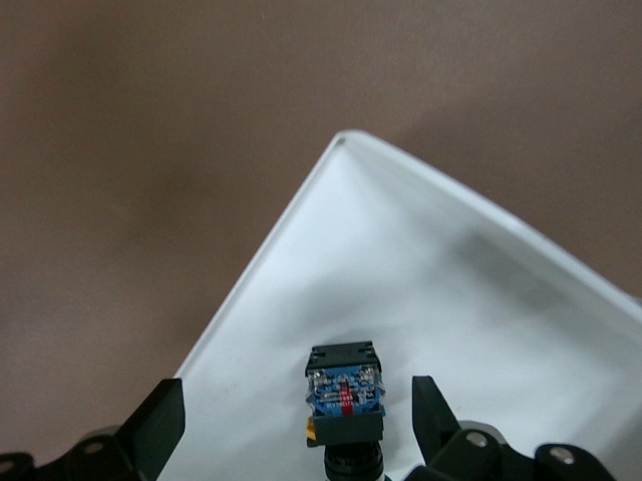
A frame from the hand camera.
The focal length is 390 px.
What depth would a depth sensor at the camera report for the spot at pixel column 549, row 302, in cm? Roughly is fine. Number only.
25
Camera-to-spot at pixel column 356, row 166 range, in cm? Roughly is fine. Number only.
20
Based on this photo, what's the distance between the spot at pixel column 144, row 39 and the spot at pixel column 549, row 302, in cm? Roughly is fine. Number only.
32
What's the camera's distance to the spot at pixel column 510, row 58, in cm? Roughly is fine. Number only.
26
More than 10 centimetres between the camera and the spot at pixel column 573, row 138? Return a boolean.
true
